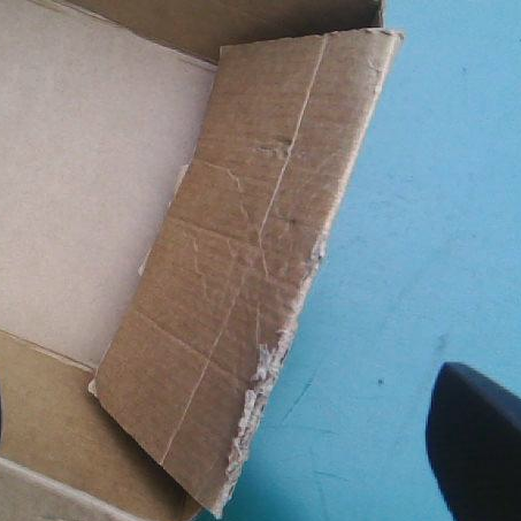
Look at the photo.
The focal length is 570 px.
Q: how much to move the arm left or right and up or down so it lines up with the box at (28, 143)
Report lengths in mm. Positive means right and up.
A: -99, +19
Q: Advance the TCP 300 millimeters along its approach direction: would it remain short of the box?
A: no
